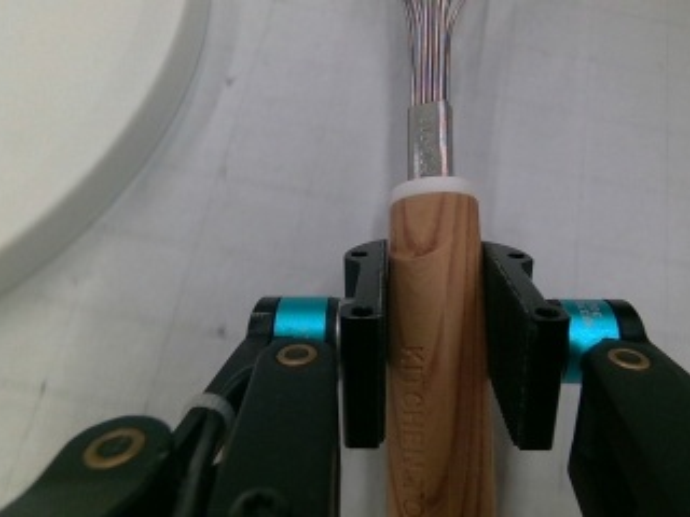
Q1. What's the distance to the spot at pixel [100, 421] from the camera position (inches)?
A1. About 4.2 inches.

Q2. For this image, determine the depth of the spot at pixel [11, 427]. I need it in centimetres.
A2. That's 10.7 centimetres.

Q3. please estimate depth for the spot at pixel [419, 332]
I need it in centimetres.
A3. It's about 8.2 centimetres away.

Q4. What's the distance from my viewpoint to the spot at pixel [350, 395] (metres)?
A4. The spot at pixel [350, 395] sits about 0.074 metres away.

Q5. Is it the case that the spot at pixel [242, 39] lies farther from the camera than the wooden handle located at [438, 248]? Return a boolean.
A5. True

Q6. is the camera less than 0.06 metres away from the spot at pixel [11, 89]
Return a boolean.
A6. False

